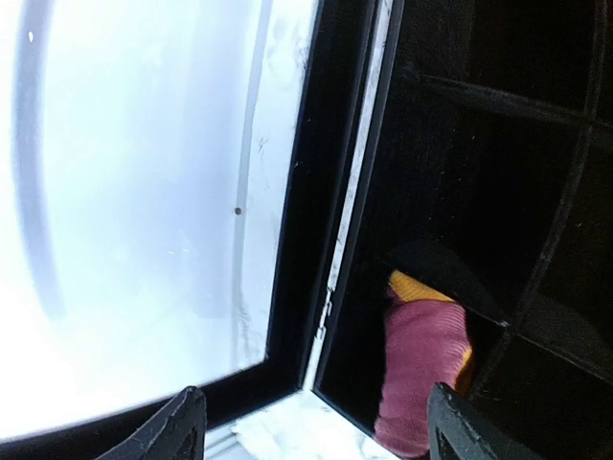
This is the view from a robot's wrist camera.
farther object (the point at (571, 341) | the point at (373, 316)) - The point at (373, 316)
range to the point at (106, 298) - 11.1 in
measured depth of the point at (87, 339) - 10.9 in
